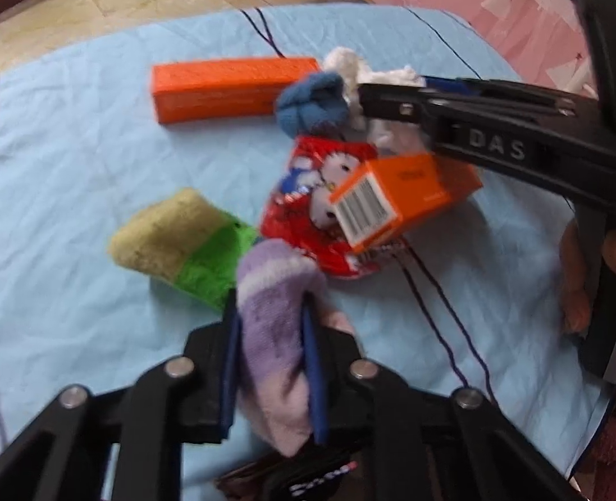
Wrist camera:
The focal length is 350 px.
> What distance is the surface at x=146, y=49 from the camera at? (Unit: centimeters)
18.1 centimeters from the camera.
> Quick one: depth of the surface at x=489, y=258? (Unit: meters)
Estimated at 0.172 meters.
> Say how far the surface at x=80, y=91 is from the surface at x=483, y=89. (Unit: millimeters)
About 234 millimeters apart.
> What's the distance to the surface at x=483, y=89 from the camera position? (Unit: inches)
Approximately 6.0 inches.
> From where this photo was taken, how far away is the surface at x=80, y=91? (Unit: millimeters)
Looks like 160 millimeters.
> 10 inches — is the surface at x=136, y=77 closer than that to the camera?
yes
